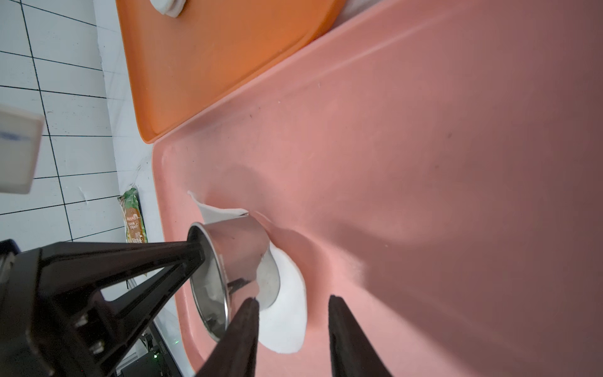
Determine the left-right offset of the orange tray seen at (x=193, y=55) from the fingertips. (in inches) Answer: 3.5 in to the left
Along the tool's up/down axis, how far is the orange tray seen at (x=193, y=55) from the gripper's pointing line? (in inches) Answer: 4.0 in up
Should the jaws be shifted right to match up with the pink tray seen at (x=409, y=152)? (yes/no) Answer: Yes
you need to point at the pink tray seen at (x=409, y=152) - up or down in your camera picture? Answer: Up
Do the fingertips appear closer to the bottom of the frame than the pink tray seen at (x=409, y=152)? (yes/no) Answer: Yes
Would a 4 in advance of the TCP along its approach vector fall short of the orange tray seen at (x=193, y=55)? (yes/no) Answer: Yes
